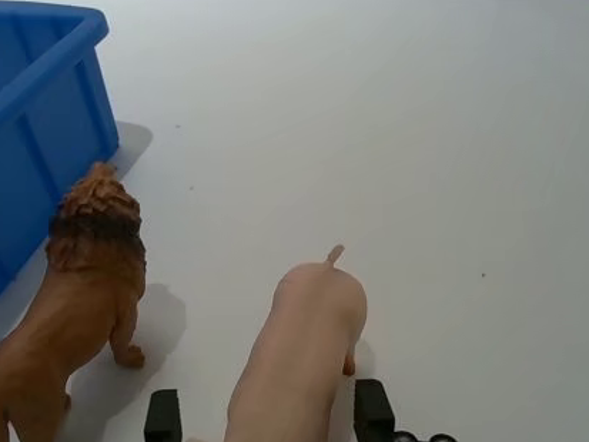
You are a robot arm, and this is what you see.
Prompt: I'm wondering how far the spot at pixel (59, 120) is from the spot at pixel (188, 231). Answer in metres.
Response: Approx. 0.078 m.

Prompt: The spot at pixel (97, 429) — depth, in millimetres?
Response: Approx. 190 mm.

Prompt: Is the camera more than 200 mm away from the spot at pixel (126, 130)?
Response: Yes.

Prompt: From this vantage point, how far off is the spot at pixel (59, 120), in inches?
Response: Approx. 10.0 in.

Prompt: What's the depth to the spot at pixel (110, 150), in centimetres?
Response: Approx. 30.1 cm.

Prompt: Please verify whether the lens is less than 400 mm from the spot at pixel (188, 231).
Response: Yes.

